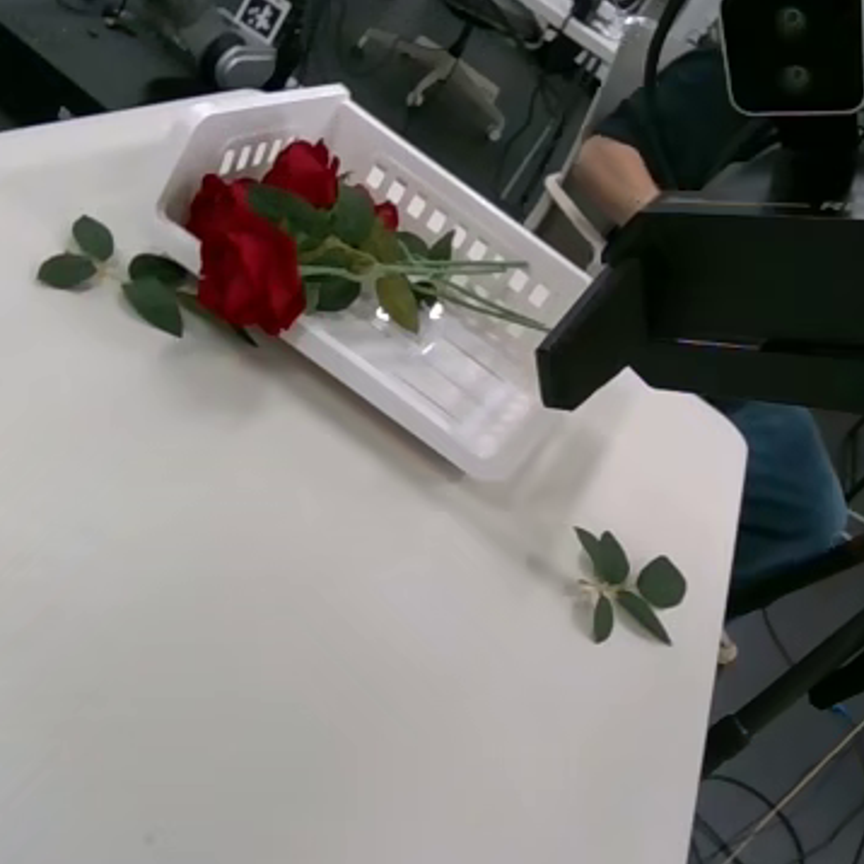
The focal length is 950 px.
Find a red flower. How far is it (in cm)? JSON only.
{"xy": [302, 170], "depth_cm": 76.3}
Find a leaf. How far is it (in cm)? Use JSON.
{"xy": [660, 582], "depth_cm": 79.5}
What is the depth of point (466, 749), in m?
0.566
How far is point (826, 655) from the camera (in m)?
1.293
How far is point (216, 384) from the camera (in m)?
0.684
